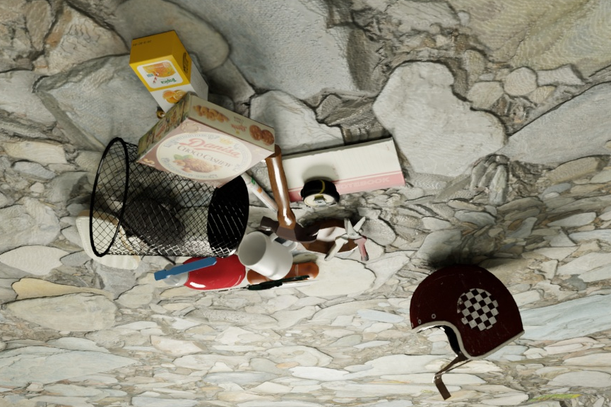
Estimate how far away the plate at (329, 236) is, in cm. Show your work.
Opposite edges: (303, 246), (353, 240)
Real span across the view ≈ 10.1 cm
Span in the image = √((353 − 303)² + (246 − 240)²) = 50 px
Focal length ≈ 650 px
Depth = focal length × real span / span in the image = 650 × 10.1 / 50 = 131.3 cm
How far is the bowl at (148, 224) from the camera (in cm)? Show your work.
Opposite edges: (123, 208), (183, 239)
Real span across the view ≈ 12.1 cm
Span in the image = √((183 − 123)² + (239 − 208)²) = 68 px
Depth = focal length × real span / span in the image = 650 × 12.1 / 68 = 115.7 cm
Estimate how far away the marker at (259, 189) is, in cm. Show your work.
Opposite edges: (242, 174), (276, 211)
Real span across the view ≈ 9.0 cm
Span in the image = √((276 − 242)² + (211 − 174)²) = 50 px
Depth = focal length × real span / span in the image = 650 × 9.0 / 50 = 117.0 cm
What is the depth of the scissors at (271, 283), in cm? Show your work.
Opposite edges: (239, 288), (311, 277)
Real span across the view ≈ 15.2 cm
Span in the image = √((311 − 239)² + (288 − 277)²) = 73 px
Depth = focal length × real span / span in the image = 650 × 15.2 / 73 = 135.3 cm
